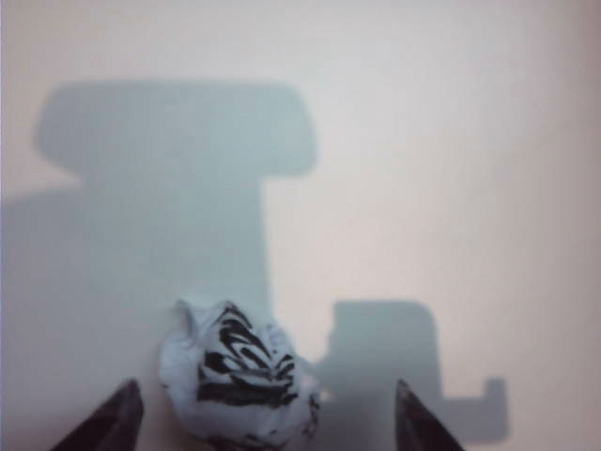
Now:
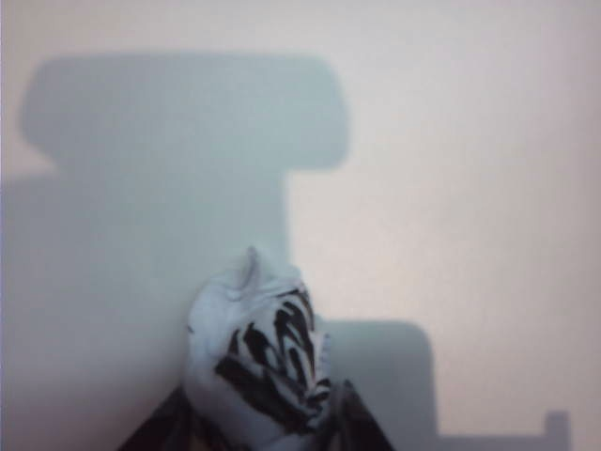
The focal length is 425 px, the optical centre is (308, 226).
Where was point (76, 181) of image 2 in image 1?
[85, 190]
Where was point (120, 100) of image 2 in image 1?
[123, 122]
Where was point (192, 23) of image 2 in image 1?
[183, 58]
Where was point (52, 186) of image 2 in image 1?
[65, 195]
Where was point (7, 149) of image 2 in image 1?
[26, 164]
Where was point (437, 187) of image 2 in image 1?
[387, 191]
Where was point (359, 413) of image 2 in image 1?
on the gripper
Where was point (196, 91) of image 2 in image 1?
[187, 114]
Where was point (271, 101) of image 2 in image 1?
[249, 122]
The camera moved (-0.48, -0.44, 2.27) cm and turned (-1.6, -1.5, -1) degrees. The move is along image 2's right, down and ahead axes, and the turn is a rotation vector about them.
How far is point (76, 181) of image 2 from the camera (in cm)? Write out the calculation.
Same point in image 1: (85, 190)
Lens distortion: small
Corrected for the turn = (85, 190) rotated by (1.6, 1.5, 1) degrees = (99, 175)
Parallax in x = 99 - 76 = 23 px
Pixels from centre = 99 - 308 = -209 px
Depth = (focal length * move right - pixels from centre * move ahead) / parallax = (425 * (-0.48) - (-209) * 2.27) / 23 = (-204 - (-474.43)) / 23 = 270.43 / 23 = 11.8 cm
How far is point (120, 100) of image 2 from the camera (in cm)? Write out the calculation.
Same point in image 1: (123, 122)
Lens distortion: small
Corrected for the turn = (123, 122) rotated by (1.6, 1.5, 1) degrees = (137, 107)
Parallax in x = 137 - 120 = 17 px
Pixels from centre = 137 - 308 = -171 px
Depth = (focal length * move right - pixels from centre * move ahead) / parallax = (425 * (-0.48) - (-171) * 2.27) / 17 = (-204 - (-388.17)) / 17 = 184.17 / 17 = 10.8 cm
